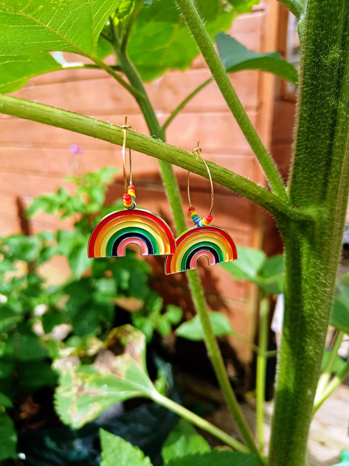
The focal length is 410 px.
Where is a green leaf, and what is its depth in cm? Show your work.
Pixel: (103, 379)
Edge pixels: (57, 412), (145, 347)
Size in pixels = √((145 − 57)² + (412 − 347)²) = 109 px
Real size ≈ 7.8 cm
Depth = focal length × real size / size in pixels = 410 × 7.8 / 109 = 29.3 cm
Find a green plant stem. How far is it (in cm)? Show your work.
Pixel: (192, 275)
Edge pixels: (117, 43), (253, 451)
Size in pixels = √((253 − 117)² + (451 − 43)²) = 430 px
Real size ≈ 22.1 cm
Depth = focal length × real size / size in pixels = 410 × 22.1 / 430 = 21.1 cm
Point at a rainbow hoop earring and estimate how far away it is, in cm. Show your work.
Pixel: (131, 225)
Edge pixels: (125, 116), (142, 255)
Size in pixels = √((142 − 125)² + (255 − 116)²) = 140 px
Real size ≈ 5.0 cm
Depth = focal length × real size / size in pixels = 410 × 5.0 / 140 = 14.6 cm
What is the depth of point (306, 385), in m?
0.159
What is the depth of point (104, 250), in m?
0.146
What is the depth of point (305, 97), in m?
0.135
